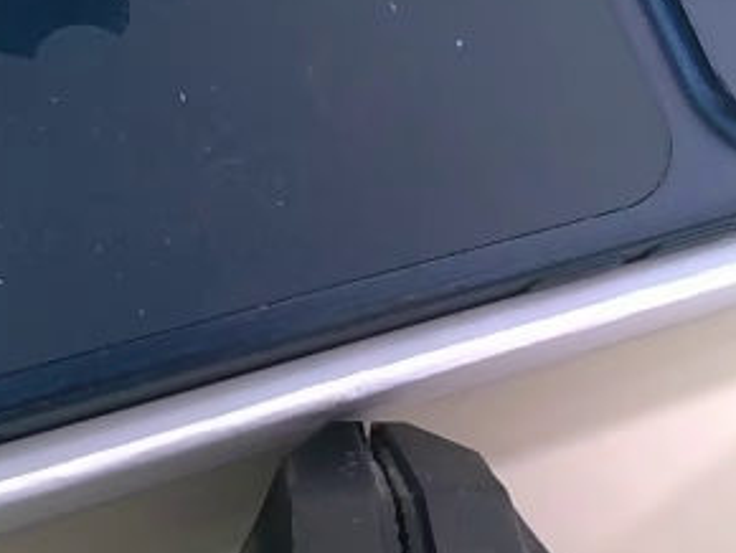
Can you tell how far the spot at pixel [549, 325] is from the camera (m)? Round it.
Approx. 0.10 meters

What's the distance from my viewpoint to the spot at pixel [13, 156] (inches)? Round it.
Approx. 3 inches

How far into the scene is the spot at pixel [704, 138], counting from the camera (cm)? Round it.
Approx. 11 centimeters

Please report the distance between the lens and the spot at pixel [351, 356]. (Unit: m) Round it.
Approx. 0.09 meters

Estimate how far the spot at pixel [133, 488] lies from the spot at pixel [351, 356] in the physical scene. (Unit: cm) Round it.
Approx. 2 centimeters

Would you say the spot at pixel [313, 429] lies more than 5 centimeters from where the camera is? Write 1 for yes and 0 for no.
1

